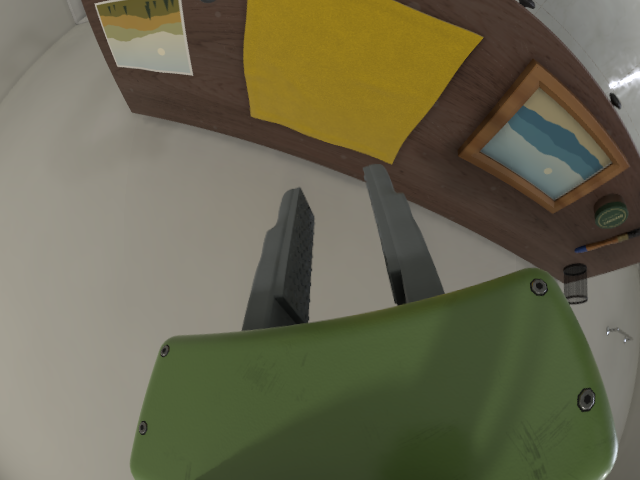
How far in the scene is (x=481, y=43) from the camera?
0.168 m

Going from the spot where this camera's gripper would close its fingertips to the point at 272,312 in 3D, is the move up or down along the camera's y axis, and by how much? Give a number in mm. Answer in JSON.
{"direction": "down", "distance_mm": 56}

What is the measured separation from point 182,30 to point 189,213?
12.98 inches

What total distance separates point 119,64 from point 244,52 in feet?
1.045

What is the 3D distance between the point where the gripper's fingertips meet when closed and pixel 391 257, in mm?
80

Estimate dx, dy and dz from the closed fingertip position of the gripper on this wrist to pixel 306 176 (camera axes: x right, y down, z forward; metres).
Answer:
(-0.037, -0.097, 0.358)

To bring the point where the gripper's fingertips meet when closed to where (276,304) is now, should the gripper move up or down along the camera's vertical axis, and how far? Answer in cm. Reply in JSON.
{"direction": "down", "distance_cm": 5.4}

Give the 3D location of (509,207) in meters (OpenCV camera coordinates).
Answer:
(0.370, -0.063, 0.388)

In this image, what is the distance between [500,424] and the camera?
0.023 m

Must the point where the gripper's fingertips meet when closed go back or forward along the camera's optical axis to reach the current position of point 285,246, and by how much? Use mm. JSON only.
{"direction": "back", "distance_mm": 46}

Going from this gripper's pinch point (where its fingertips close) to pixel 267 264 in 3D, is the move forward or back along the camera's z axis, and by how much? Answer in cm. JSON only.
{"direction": "back", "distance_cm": 5.2}

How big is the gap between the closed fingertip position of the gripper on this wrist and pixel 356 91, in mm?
230

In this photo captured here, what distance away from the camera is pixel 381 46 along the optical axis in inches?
8.66

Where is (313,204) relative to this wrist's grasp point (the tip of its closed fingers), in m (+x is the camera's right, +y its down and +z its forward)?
(-0.022, -0.036, 0.342)

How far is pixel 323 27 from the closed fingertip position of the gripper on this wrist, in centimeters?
22.5

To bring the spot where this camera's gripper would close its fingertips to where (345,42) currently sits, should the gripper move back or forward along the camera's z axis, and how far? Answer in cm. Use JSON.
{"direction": "forward", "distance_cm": 8.7}

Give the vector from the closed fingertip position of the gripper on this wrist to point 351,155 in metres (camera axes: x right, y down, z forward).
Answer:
(0.047, -0.119, 0.289)

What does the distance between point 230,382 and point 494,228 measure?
59.3 centimetres

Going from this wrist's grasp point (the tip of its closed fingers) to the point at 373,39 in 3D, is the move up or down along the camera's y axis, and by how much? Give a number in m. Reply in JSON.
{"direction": "up", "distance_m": 0.193}

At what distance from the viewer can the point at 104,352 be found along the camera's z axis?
322 mm
